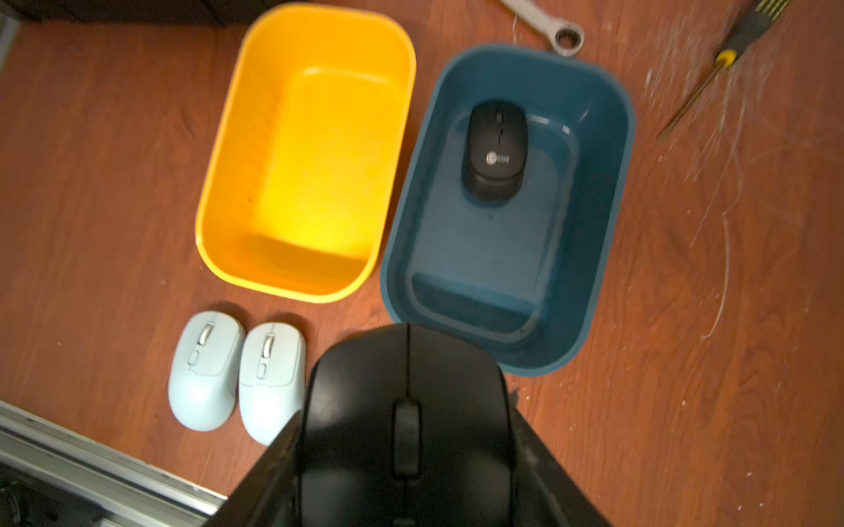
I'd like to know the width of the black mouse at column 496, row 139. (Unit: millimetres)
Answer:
I'd say 55 millimeters.
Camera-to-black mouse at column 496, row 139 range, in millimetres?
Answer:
It's 275 millimeters away.
